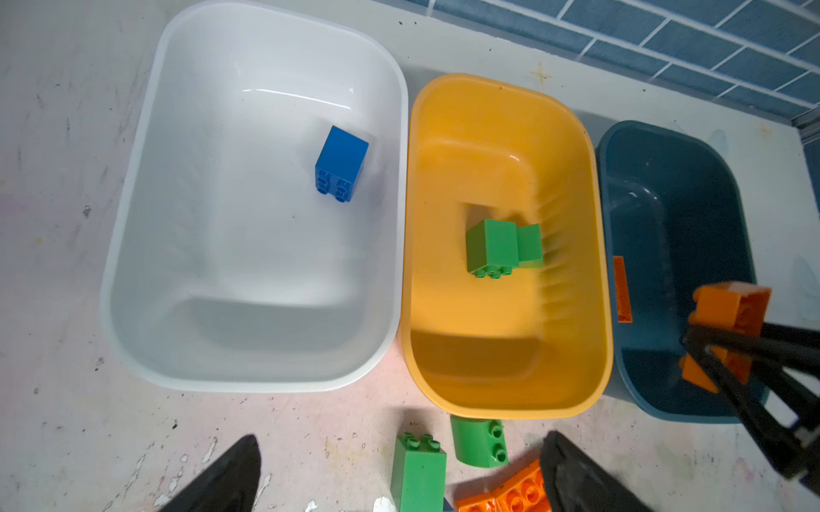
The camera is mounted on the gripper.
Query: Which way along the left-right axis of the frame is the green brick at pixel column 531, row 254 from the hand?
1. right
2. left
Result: 1
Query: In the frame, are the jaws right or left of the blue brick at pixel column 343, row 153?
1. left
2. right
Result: 2
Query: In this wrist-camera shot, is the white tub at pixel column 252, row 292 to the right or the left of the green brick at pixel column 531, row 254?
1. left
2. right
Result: 1
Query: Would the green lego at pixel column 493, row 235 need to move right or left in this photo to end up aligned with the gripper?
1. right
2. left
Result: 2
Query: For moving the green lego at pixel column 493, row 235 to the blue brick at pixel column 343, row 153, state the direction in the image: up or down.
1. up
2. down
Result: 1
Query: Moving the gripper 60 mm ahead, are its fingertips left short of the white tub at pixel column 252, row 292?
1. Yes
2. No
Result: 1
